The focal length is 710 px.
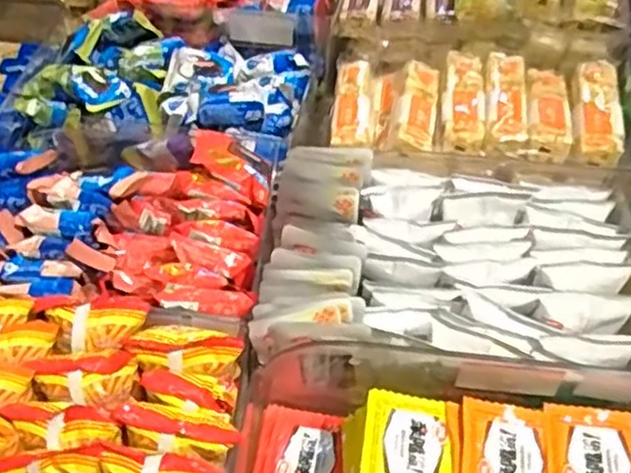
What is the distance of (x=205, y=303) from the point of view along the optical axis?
522 millimetres

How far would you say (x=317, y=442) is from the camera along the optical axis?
56.0 cm

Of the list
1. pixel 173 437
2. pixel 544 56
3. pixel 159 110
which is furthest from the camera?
pixel 544 56

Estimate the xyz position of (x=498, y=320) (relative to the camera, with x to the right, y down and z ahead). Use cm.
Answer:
(13.5, 6.3, 53.9)

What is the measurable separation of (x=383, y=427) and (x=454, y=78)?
39.0 centimetres

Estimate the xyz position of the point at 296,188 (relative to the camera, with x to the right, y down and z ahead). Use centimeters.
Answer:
(-1.7, -4.0, 60.7)

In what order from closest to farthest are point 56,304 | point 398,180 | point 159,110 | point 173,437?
point 173,437 → point 56,304 → point 398,180 → point 159,110

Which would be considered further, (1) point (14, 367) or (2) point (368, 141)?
(2) point (368, 141)

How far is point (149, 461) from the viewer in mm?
430

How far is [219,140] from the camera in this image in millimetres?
639

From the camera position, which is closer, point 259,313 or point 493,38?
point 259,313

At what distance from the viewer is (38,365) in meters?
0.470

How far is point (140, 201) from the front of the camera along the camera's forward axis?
65.3cm

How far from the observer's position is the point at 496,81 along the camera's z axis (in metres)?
0.729

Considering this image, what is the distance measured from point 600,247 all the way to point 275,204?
0.262m

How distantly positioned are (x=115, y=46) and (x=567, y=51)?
1.559 feet

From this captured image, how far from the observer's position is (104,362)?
18.67 inches

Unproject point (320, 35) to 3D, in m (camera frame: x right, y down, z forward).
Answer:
(0.003, -0.216, 0.790)

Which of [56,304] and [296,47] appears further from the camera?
[296,47]

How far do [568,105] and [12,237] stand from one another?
0.527 m

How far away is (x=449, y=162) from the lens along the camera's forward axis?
0.705 metres

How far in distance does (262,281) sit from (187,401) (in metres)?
0.121

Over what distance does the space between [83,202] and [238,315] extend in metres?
0.186
